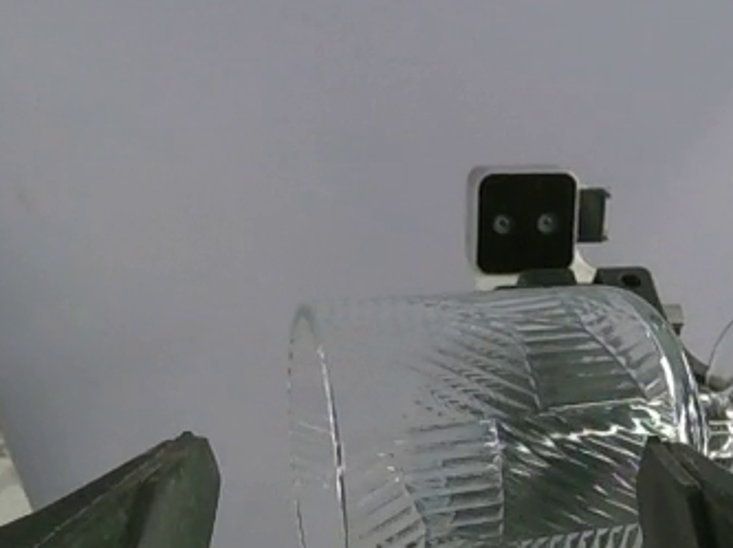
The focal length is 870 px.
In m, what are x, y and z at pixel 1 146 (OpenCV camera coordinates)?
(-0.299, -0.103, 0.759)

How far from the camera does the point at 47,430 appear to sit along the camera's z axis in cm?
77.2

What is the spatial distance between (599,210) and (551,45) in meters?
0.337

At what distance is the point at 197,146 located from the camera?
2.398 ft

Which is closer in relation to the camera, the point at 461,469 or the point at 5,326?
the point at 461,469

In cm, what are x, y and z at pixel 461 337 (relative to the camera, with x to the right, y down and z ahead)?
(1.8, 1.2, 16.2)

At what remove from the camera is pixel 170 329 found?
0.748 metres

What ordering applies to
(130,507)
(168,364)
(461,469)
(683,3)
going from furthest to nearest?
(168,364)
(683,3)
(461,469)
(130,507)

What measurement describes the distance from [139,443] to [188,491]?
2.156ft

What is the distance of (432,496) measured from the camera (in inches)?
5.85

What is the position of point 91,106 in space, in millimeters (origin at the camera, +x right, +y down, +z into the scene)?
(-221, -134, 743)

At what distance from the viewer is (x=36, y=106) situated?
2.463ft

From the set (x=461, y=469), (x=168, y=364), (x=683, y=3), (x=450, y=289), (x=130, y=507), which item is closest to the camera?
(x=130, y=507)

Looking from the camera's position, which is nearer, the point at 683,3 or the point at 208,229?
the point at 683,3

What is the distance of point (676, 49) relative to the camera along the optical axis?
0.636 metres

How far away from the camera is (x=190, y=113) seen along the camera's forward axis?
73.0 centimetres

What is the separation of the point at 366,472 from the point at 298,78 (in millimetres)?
598

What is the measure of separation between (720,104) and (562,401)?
1.798 ft

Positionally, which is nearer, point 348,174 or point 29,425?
point 348,174

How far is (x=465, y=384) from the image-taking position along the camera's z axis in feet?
0.512

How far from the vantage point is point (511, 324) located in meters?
0.165
